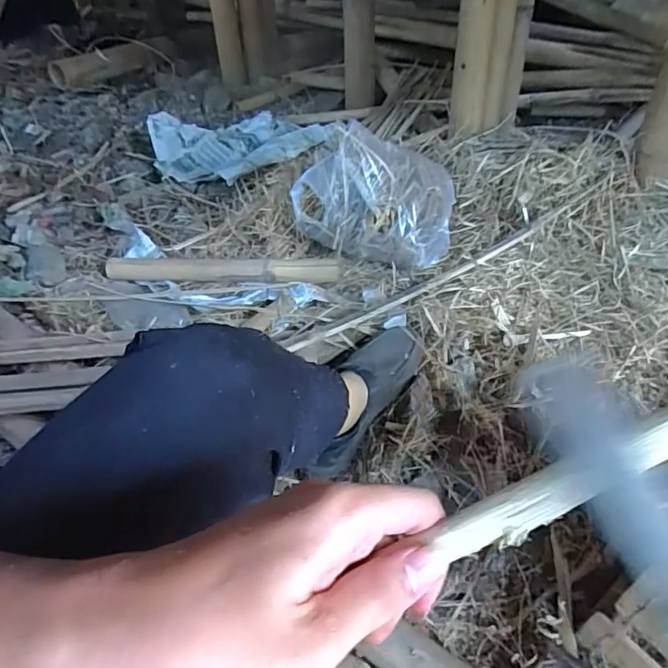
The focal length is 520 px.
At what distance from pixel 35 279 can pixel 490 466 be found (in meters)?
0.850

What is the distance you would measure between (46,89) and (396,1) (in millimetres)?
1441

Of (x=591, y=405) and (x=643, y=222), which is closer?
(x=591, y=405)

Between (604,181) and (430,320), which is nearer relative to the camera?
(430,320)

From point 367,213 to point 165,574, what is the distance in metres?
0.823

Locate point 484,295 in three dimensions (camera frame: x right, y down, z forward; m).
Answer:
(0.261, -0.068, 0.884)

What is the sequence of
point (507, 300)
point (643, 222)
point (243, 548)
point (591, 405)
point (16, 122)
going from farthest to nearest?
point (16, 122)
point (643, 222)
point (507, 300)
point (591, 405)
point (243, 548)

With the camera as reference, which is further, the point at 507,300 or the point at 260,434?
the point at 507,300

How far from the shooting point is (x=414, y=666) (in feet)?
1.661

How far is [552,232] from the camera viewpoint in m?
1.033

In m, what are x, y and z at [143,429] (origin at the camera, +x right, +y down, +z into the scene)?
(-0.103, 0.052, 0.287)

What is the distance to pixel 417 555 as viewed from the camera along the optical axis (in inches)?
7.95

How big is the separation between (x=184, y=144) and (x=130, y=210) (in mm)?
292

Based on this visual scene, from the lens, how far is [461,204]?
3.643 feet

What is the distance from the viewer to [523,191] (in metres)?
1.083

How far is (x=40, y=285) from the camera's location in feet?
3.178

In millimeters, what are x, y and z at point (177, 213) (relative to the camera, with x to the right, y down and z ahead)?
(-364, -284, 1226)

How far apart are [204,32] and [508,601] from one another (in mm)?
2268

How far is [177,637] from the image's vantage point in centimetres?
16.6

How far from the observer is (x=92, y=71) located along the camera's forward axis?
1808 mm

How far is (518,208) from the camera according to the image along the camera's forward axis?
107.0 centimetres

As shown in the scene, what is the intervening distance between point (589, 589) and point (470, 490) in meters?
0.172

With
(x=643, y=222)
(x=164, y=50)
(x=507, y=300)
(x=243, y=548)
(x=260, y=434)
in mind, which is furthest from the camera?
(x=164, y=50)
